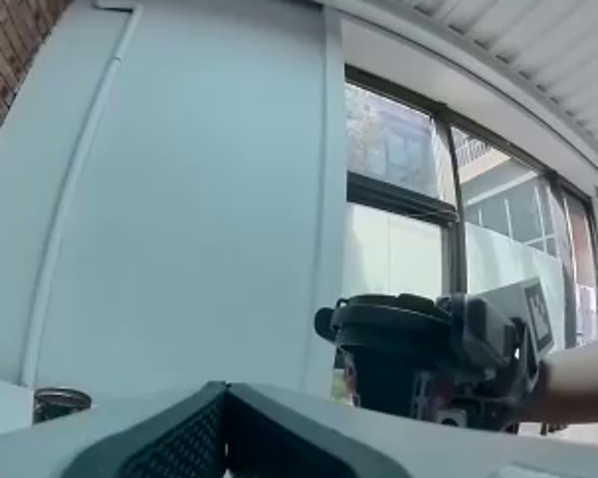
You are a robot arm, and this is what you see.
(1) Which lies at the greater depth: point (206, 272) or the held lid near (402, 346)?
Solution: Point (206, 272), by depth.
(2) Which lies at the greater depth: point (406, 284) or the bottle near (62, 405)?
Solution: Point (406, 284), by depth.
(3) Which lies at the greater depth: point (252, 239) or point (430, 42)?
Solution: Point (430, 42), by depth.
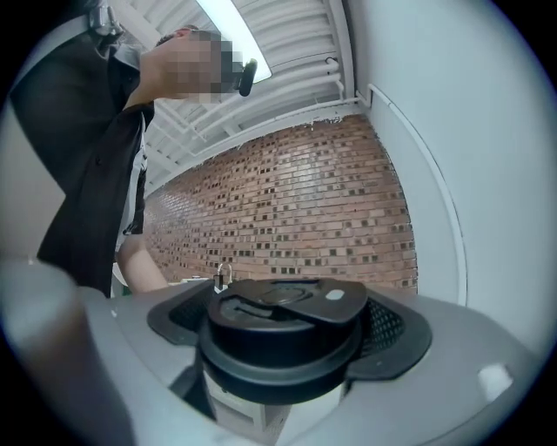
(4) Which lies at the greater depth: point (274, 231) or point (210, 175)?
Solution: Point (210, 175), by depth.
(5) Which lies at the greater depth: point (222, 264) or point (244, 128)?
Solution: Point (244, 128), by depth.
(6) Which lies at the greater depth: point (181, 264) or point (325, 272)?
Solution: Point (181, 264), by depth.
